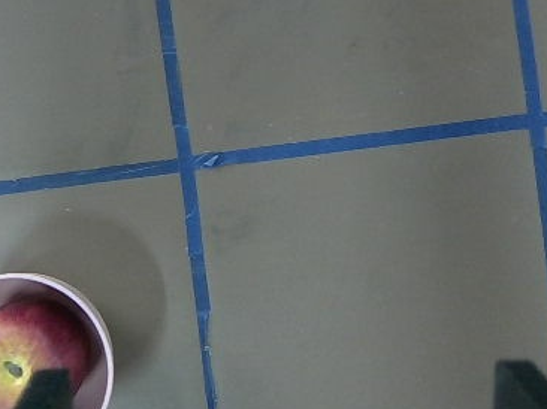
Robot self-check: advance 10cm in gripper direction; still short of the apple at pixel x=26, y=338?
Yes.
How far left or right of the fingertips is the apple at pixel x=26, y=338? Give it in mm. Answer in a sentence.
To line the gripper up with the apple at pixel x=26, y=338, it needs to move 134mm to the left.
